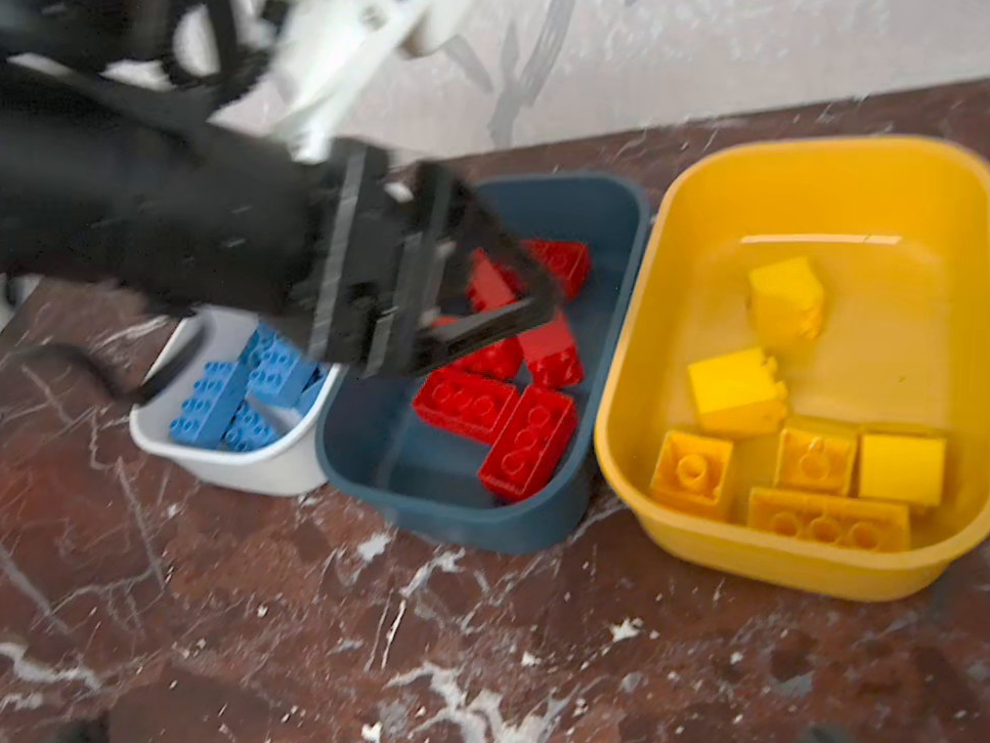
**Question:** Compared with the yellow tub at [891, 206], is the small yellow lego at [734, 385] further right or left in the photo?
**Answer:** left

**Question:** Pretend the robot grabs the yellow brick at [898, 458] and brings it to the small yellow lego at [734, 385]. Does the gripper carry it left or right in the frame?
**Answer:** left

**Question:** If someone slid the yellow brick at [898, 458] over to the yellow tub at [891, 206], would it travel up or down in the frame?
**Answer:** up

